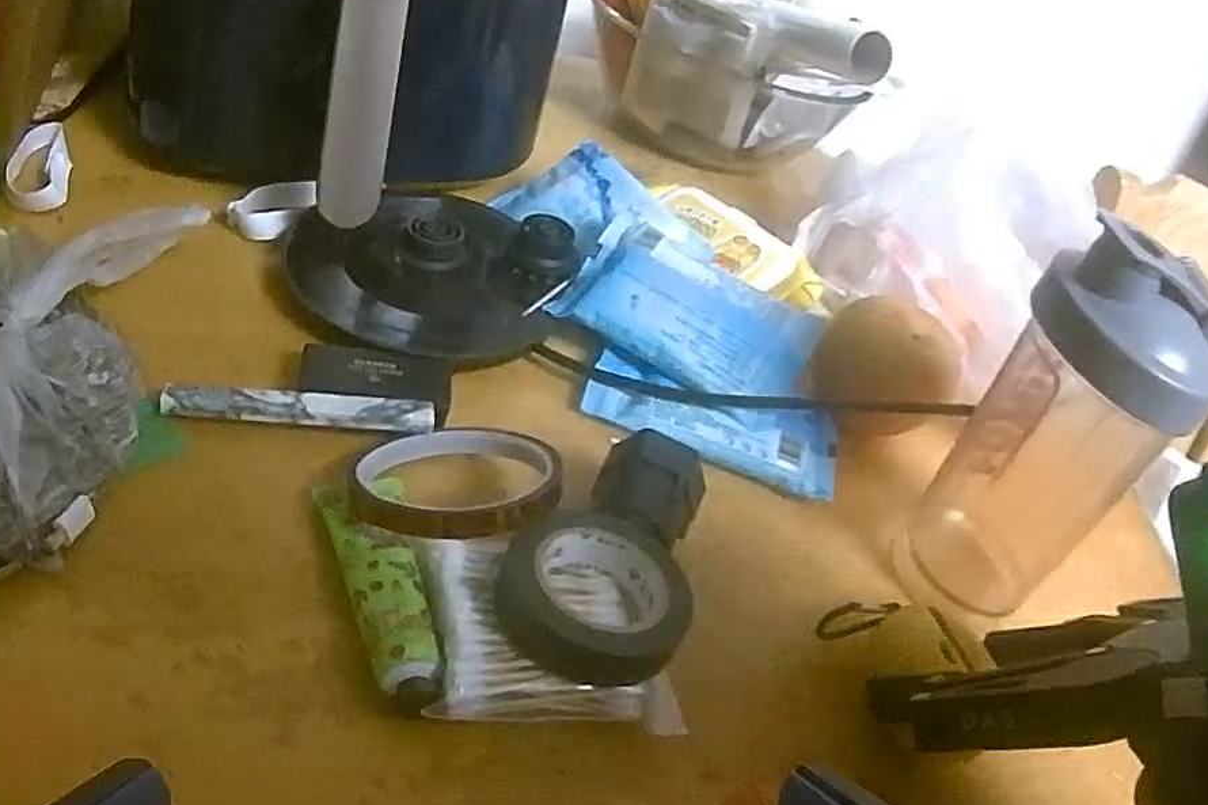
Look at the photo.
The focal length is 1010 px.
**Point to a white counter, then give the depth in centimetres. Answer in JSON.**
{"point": null, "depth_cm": null}

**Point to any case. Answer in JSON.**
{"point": [929, 640]}

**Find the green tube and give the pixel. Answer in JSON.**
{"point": [386, 603]}

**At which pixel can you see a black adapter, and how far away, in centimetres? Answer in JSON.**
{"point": [650, 481], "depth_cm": 34}

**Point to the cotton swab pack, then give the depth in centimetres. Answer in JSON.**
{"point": [542, 691], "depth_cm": 29}

